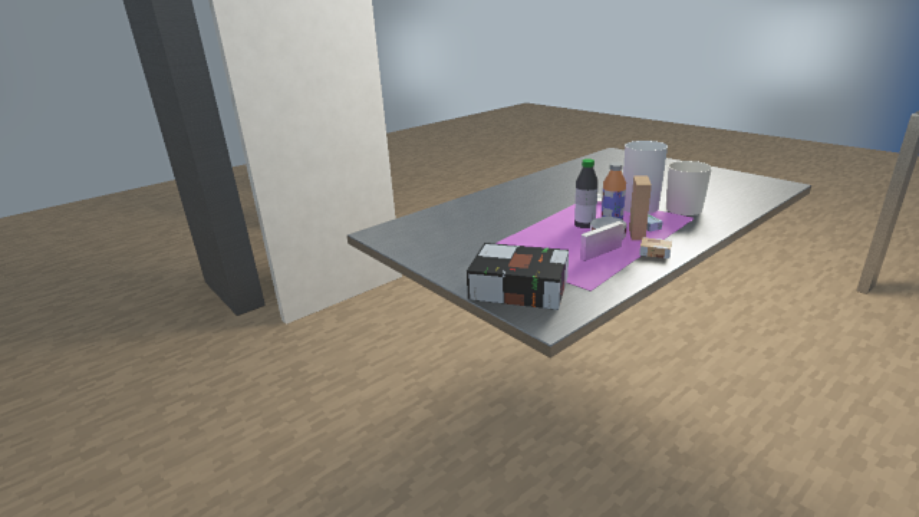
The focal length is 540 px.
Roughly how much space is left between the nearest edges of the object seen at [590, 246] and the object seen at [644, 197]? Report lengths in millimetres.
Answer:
46 mm.
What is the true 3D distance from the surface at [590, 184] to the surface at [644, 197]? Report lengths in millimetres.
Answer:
134 mm.
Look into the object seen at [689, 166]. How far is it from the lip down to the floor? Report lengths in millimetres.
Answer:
113 mm.
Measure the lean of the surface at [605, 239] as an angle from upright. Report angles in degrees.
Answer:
1°.
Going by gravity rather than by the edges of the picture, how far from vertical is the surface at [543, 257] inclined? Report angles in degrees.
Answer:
90°.
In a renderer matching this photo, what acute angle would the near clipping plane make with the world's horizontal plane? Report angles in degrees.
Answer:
64°.
